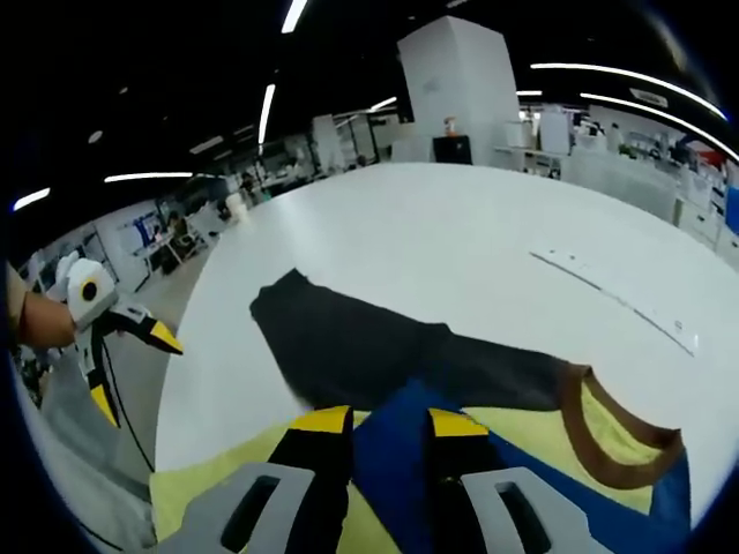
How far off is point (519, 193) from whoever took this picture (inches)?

20.5 in

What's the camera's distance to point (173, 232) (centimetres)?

348.6 cm

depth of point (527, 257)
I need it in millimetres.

296 mm

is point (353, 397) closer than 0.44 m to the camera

Yes

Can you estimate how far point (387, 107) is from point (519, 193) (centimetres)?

474.0 cm

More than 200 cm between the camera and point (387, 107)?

Yes

